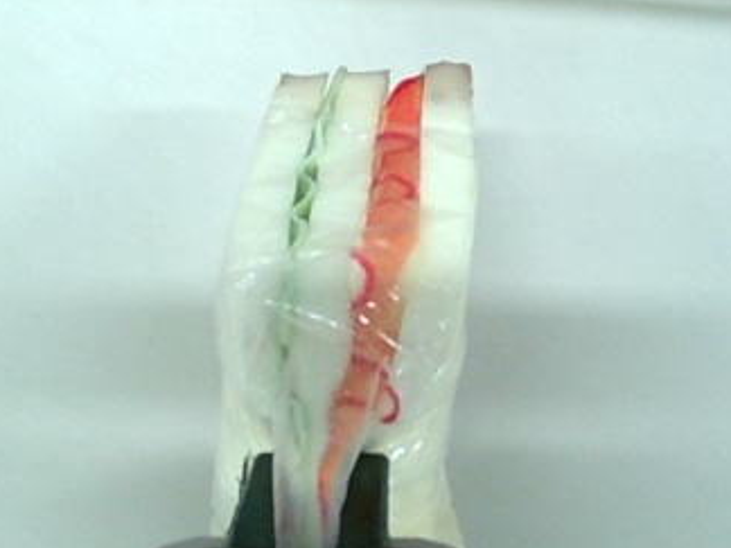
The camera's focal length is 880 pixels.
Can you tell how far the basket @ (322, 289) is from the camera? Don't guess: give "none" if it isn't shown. none
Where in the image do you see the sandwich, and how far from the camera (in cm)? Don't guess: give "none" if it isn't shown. (350, 303), 14.2cm
